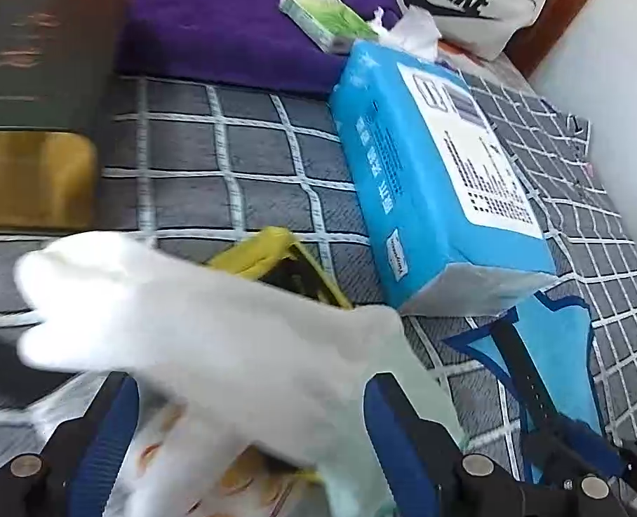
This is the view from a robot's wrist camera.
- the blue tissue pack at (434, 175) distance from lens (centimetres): 19.0
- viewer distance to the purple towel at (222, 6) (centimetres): 30.0
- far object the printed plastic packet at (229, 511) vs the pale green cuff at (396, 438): printed plastic packet
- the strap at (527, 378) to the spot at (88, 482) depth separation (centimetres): 14.8
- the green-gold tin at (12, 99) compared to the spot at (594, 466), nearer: green-gold tin at (12, 99)
